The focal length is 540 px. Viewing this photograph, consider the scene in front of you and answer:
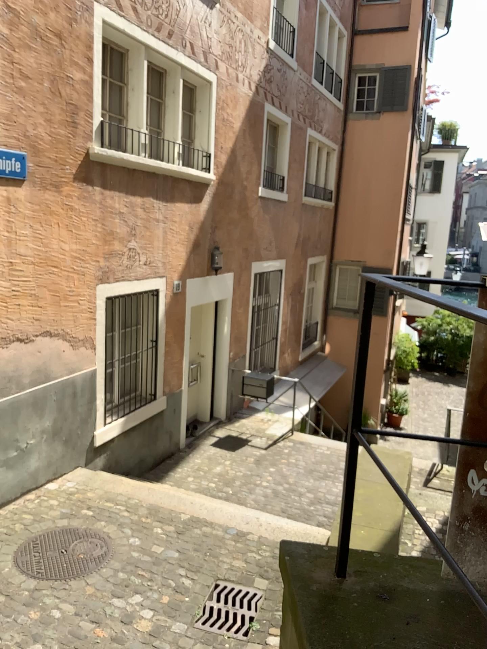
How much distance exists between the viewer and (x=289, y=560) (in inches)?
65.8

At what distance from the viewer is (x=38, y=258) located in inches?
187

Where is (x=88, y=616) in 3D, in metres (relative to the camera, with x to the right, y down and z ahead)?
(-0.99, 1.86, 3.43)

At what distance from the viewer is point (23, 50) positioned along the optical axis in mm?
4246

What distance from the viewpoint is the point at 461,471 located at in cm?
159

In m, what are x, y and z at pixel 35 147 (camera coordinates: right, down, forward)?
(-1.75, -1.47, 4.53)

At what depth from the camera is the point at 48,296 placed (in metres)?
4.90

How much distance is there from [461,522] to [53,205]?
14.1ft

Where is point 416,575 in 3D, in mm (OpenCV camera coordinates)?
(520, 768, 1646)

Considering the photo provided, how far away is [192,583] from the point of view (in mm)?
3871

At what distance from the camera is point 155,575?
3.95 metres

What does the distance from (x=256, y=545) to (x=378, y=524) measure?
101 centimetres

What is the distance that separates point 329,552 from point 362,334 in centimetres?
72

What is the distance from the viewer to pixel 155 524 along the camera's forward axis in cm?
464

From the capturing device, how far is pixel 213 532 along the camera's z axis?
14.9 ft
